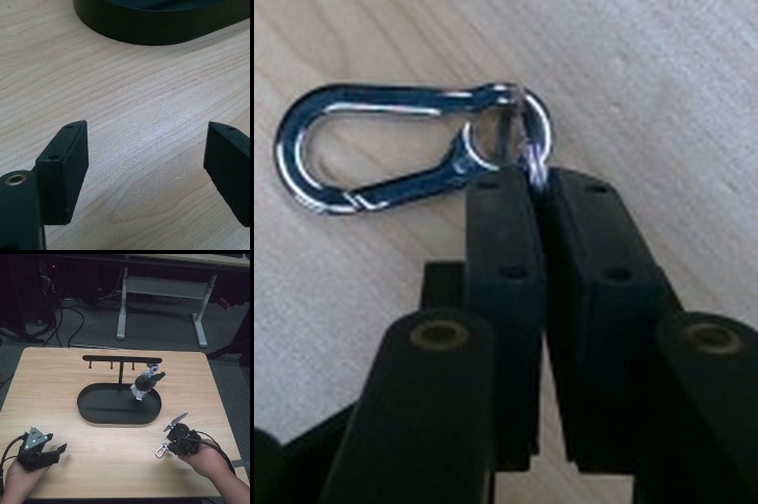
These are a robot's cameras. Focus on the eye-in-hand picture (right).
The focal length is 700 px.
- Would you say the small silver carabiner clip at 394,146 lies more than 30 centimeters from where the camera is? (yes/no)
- No.
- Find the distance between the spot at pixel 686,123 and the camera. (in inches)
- 5.1 inches.
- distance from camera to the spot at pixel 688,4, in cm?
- 12.8 centimeters.
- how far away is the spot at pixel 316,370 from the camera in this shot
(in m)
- 0.127 meters.
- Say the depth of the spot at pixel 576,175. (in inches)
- 4.5 inches.
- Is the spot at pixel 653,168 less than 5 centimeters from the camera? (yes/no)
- No.
